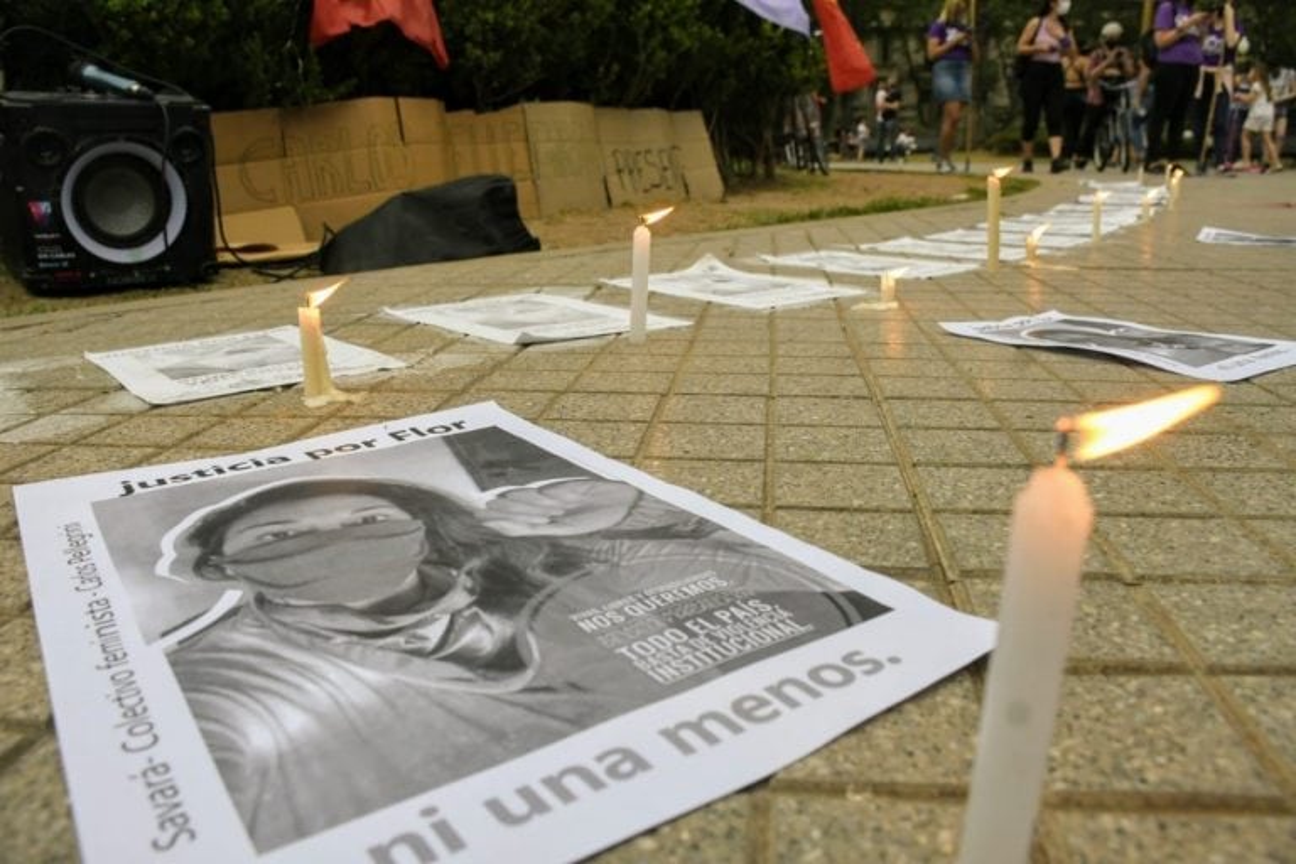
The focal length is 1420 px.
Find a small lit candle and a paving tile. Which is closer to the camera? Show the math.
Small lit candle: pixel (642, 274), depth ≈ 119.0 cm
Paving tile: pixel (1097, 623), depth ≈ 68.3 cm
Comparison: 68.3 < 119.0
Answer: paving tile
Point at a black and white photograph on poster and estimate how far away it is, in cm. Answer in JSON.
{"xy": [228, 363], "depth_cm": 117.2}
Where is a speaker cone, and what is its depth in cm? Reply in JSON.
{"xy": [124, 201], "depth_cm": 189.2}
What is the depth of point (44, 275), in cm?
181.8
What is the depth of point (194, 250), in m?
1.960
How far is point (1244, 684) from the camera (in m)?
0.640
